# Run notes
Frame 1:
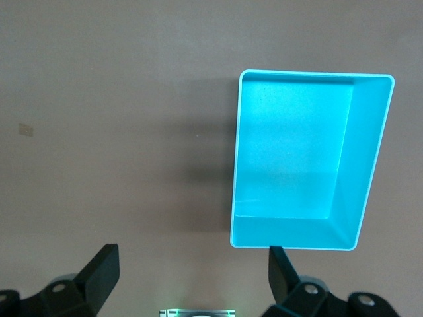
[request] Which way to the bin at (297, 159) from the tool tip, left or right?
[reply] right
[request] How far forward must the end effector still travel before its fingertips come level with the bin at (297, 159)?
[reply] 0.372 meters
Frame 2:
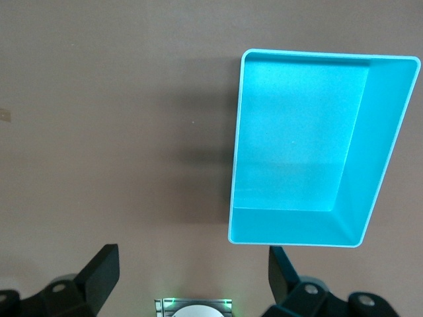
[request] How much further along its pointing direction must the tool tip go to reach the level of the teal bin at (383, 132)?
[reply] 0.242 meters
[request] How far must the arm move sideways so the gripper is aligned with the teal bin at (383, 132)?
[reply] 0.281 meters right
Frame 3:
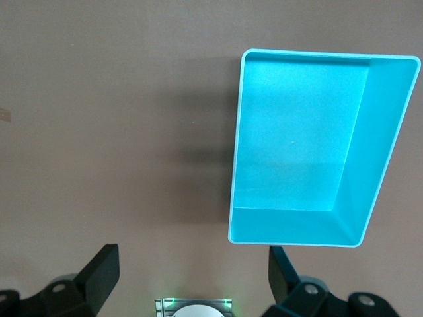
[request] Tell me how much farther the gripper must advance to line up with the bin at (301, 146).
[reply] 0.330 meters
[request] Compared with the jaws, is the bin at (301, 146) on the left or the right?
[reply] right
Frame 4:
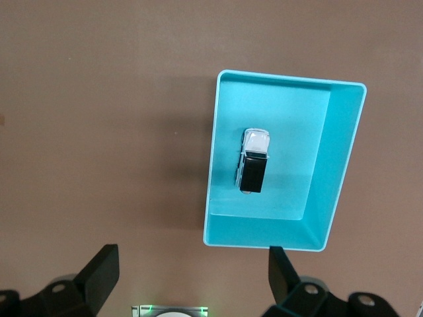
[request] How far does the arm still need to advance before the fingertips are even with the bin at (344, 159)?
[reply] 0.284 meters
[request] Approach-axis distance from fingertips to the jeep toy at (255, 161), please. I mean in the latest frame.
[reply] 0.313 meters
